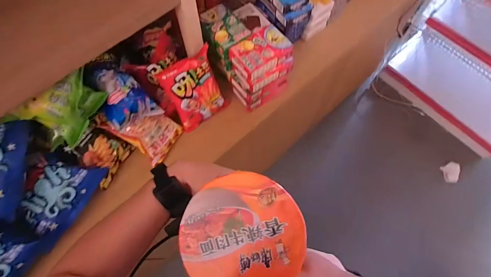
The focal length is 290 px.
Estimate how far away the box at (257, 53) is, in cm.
72.6
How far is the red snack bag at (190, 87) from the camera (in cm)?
75.0
